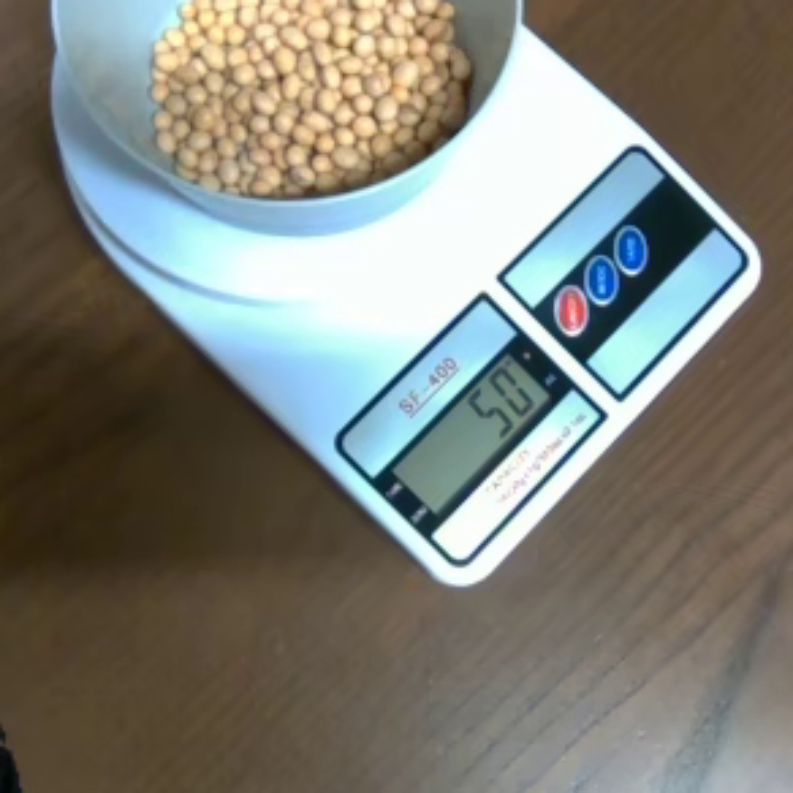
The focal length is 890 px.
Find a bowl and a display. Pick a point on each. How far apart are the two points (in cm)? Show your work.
Bowl: pixel (99, 31), depth ≈ 23.1 cm
Display: pixel (487, 422), depth ≈ 27.1 cm
Offset across the image ≈ 14.6 cm
Depth offset = 27.1 − 23.1 = 4.0 cm
Total distance = √(offset across the image² + depth offset²) = √(14.6² + 4.0²) = 15.1 cm
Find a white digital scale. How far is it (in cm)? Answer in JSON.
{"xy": [457, 340], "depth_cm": 27.2}
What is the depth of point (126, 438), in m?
0.282
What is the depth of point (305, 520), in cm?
28.0
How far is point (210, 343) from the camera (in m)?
0.267
